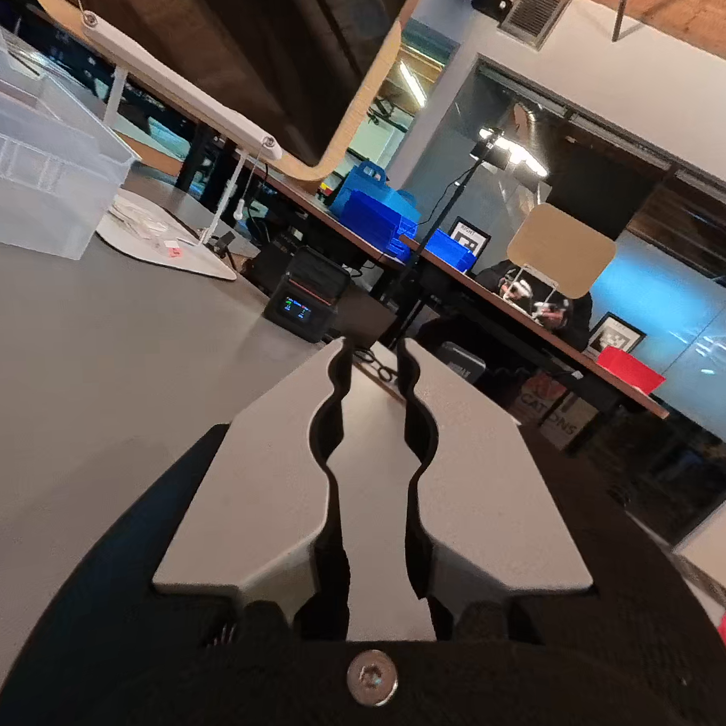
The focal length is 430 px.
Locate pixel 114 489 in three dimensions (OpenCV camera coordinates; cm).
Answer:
(-11.6, 6.0, 20.2)

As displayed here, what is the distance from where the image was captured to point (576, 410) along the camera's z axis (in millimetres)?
3755

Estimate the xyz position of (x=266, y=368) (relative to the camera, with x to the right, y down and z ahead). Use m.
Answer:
(-0.089, 0.007, 0.401)

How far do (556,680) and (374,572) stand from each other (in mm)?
218

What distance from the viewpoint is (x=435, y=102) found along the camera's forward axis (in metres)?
3.908

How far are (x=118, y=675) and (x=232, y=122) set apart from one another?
1.734 ft

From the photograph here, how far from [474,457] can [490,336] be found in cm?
184.5

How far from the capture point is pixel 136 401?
0.863 ft

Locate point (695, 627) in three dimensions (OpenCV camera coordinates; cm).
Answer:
(4.5, 3.6, 5.6)

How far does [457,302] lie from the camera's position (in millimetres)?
1770

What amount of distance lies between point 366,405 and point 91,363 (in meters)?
0.258

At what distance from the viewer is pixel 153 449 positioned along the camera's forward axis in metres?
0.237

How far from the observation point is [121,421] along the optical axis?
0.241 m

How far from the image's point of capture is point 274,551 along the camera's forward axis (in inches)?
2.67

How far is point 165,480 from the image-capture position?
8.2cm

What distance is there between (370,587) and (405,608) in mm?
24

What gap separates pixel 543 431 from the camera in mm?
3831
